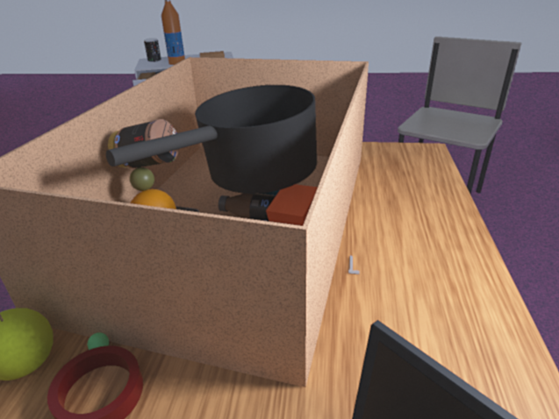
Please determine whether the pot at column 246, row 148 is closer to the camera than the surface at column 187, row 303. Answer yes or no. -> no
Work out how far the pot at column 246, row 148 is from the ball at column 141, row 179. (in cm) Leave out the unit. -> 18.5
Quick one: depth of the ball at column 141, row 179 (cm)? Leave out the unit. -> 67.2
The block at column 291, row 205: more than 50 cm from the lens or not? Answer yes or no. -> yes
